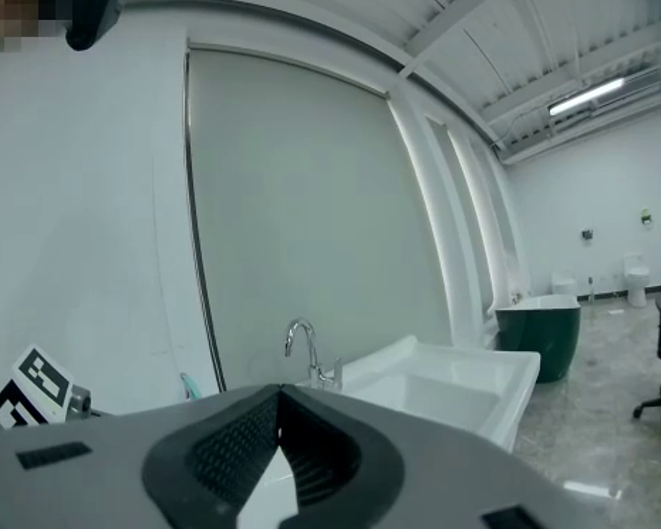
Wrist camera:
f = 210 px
**Let me know the depth of pixel x=293, y=241. Answer in a sentence.**
I'd say 87.5 cm.

**If you measured from the camera, would pixel x=104, y=188 or pixel x=211, y=243 be closer? Tell me briefly.**
Going with pixel x=104, y=188.

**How much distance lies between pixel x=104, y=188 and pixel x=439, y=275, point to point? Tell me briefly.**
Somewhere around 178.0 cm.

**From the camera's viewpoint, is pixel x=475, y=369 closer in than pixel x=451, y=275? Yes or no?**
Yes.

**How far away from the viewer does pixel x=439, y=275 sit? Tell me briefly.**
Maybe 148.2 cm.

